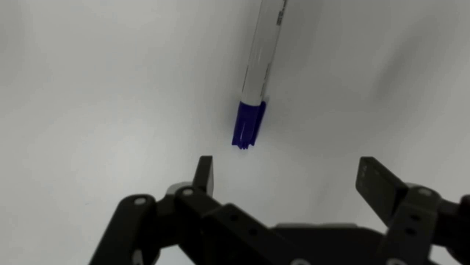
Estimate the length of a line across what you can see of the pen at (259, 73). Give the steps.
True span ≈ 1.7 cm
Endpoints: (246, 70), (268, 75)
Apparent span = √((268 - 246)² + (75 - 70)²) = 23 px
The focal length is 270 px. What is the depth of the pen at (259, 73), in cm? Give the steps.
Depth = focal length × true span / apparent span = 270 × 1.7 / 23 = 20.0 cm
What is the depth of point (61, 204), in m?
0.260
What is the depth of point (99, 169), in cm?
23.9
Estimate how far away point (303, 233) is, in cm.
9.3
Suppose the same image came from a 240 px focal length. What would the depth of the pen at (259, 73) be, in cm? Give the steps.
Depth = focal length × true span / apparent span = 240 × 1.7 / 23 = 17.7 cm
